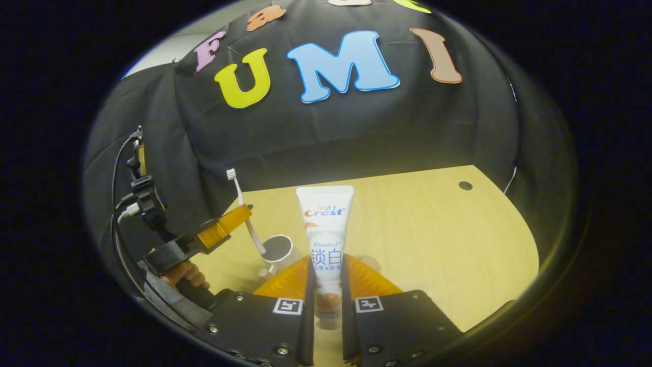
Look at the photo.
Prompt: Given 7 centimeters, is the spot at (344, 263) nearer the camera than that?
Response: Nope

Prompt: Tell me the distance between the camera and the spot at (443, 211). Give it in centimetres.
Response: 37.1 centimeters

Prompt: Where along the depth axis is the spot at (226, 86), counting from the camera (centimetres)?
Response: 52.3 centimeters

Prompt: Quick one: depth of the spot at (385, 232) (centimetres)?
Response: 37.9 centimeters

Prompt: How far apart are the spot at (443, 211) and the spot at (226, 86) in real space, point to point (centimetres)?
Response: 103.0 centimeters

Prompt: Is the spot at (346, 201) more in the foreground than the spot at (398, 94)?
Response: Yep

Prompt: Let me know the depth of the spot at (412, 280). Give it in centimetres.
Response: 24.3 centimeters

